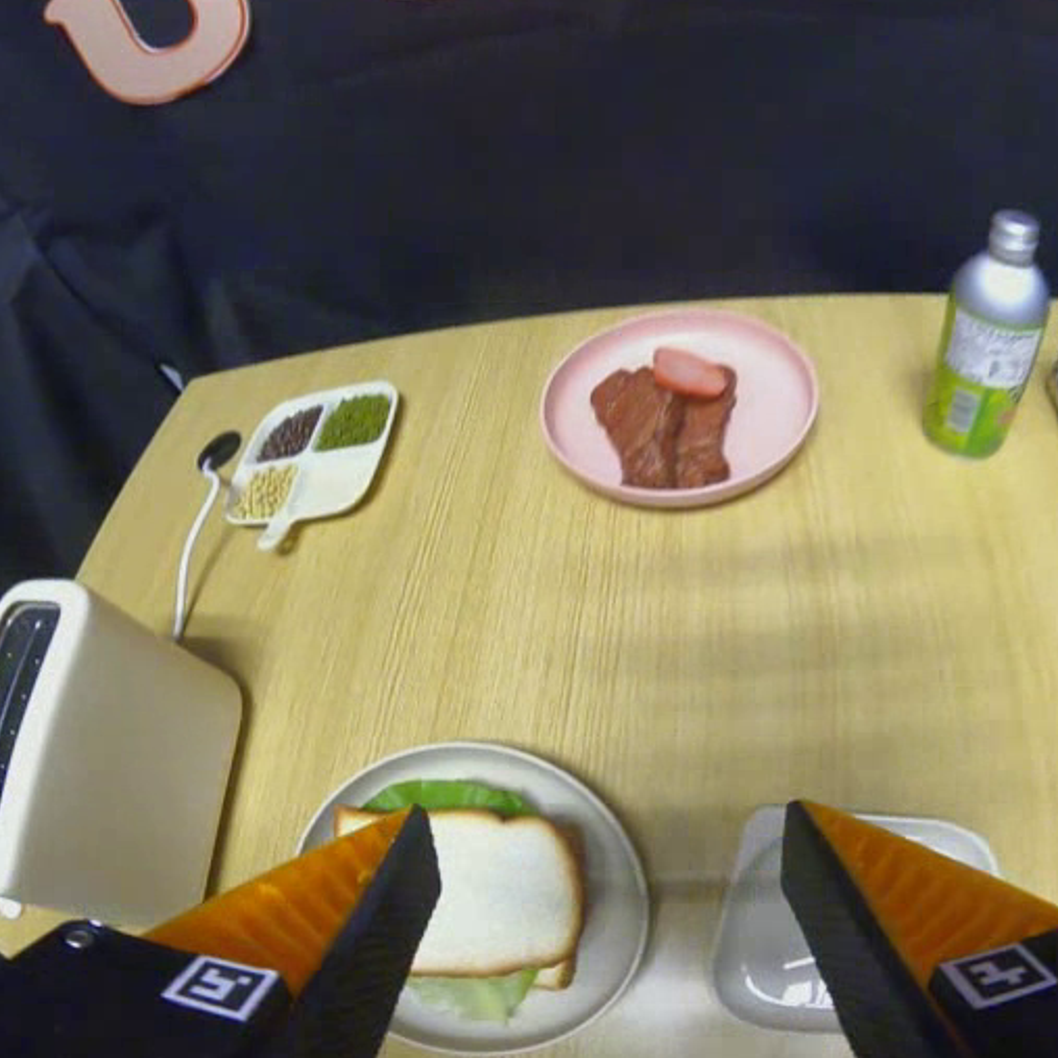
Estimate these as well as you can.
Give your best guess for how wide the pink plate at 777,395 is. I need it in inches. 8 inches
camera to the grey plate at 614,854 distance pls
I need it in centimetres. 31 centimetres
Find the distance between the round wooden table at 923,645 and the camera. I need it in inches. 14 inches
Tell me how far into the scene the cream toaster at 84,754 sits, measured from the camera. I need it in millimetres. 265 millimetres
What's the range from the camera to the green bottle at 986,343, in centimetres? 33 centimetres
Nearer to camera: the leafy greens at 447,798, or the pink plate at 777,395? the leafy greens
